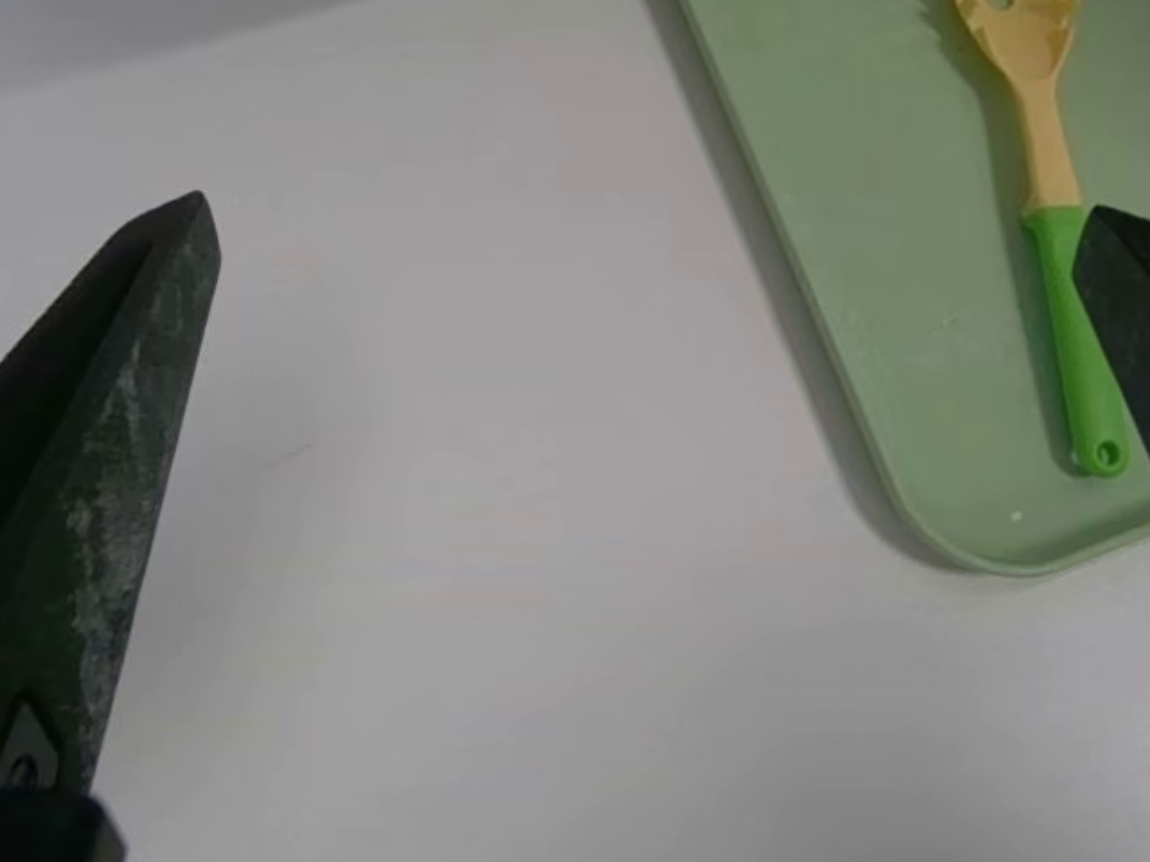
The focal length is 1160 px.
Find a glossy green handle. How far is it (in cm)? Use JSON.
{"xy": [1053, 223], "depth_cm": 32.8}
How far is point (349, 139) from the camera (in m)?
0.341
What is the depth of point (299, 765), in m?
0.286
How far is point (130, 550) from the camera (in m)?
0.099
